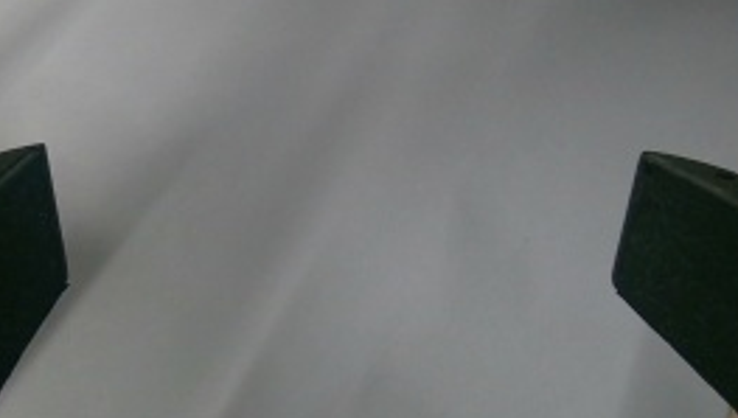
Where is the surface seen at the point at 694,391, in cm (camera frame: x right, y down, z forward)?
(6.8, 3.8, 13.7)

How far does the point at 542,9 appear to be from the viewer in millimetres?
208

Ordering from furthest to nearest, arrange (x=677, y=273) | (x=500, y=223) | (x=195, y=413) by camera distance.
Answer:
(x=500, y=223)
(x=195, y=413)
(x=677, y=273)

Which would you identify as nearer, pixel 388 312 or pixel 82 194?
pixel 388 312

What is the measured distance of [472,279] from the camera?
15.3 cm

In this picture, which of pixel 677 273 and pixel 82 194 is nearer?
pixel 677 273

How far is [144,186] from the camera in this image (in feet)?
0.567

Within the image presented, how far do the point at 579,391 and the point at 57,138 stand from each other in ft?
0.538

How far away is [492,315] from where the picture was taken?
0.148m

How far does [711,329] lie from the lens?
0.083 meters

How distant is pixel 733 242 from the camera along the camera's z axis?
0.078 metres

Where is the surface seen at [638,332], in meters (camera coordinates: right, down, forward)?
(0.060, 0.028, 0.145)

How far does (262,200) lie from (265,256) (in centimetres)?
1.8

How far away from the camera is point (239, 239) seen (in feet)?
0.532

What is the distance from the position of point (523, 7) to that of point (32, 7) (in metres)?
0.185

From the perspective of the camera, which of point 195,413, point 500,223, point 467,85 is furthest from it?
point 467,85

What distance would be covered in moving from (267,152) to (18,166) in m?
0.099

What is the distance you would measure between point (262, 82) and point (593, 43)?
0.105 metres

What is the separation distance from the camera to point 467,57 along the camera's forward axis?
19.7 cm

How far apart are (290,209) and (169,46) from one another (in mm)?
85

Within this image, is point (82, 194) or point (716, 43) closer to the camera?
point (82, 194)

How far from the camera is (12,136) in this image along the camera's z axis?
186 millimetres

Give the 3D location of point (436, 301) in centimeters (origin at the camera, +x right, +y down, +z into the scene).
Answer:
(1.6, 2.2, 15.1)
